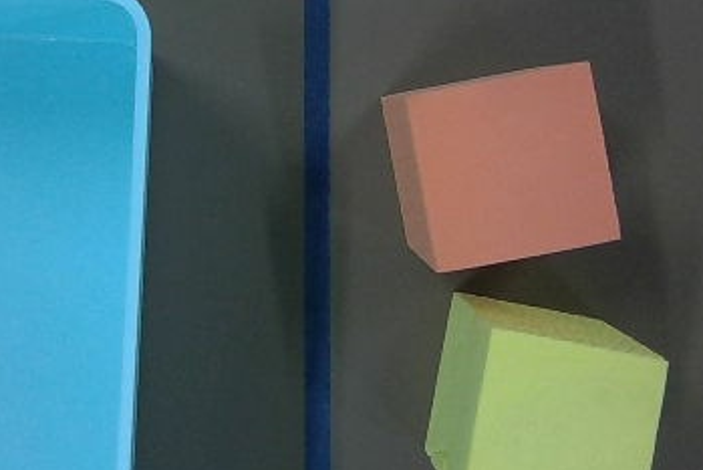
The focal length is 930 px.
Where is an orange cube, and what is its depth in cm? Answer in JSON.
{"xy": [502, 162], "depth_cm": 31.4}
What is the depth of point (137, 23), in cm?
27.4
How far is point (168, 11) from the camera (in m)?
0.38
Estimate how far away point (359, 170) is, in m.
0.37
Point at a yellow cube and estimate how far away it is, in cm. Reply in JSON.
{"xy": [540, 418], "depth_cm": 31.4}
